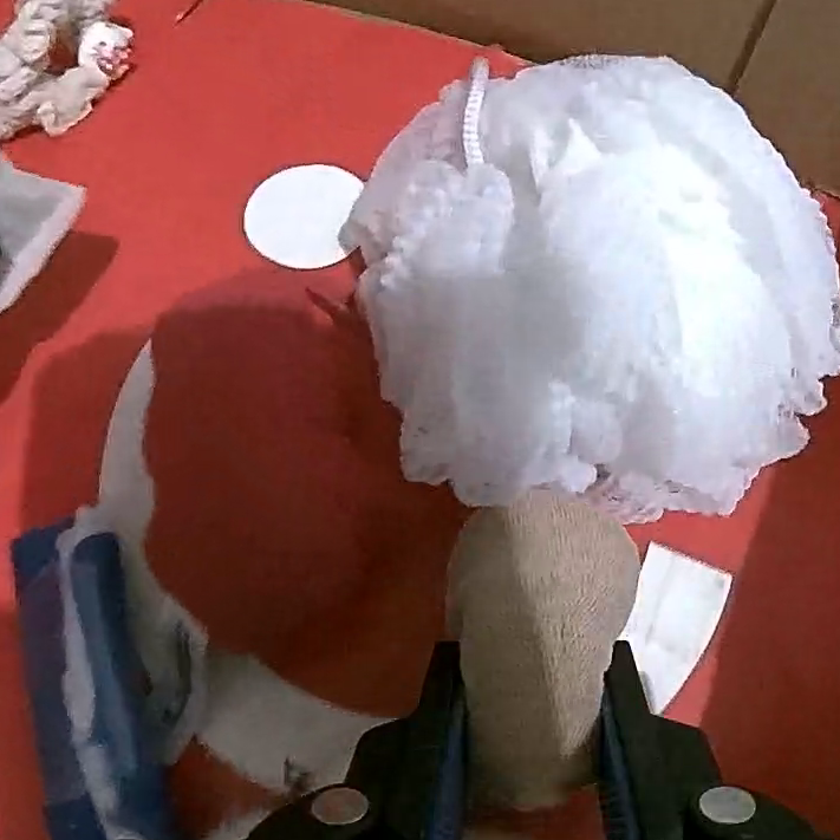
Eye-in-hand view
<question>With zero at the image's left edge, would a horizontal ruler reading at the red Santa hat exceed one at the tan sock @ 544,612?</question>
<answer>No</answer>
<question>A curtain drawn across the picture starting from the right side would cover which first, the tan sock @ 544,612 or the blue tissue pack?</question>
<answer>The tan sock</answer>
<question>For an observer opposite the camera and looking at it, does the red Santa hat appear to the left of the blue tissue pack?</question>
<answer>Yes</answer>
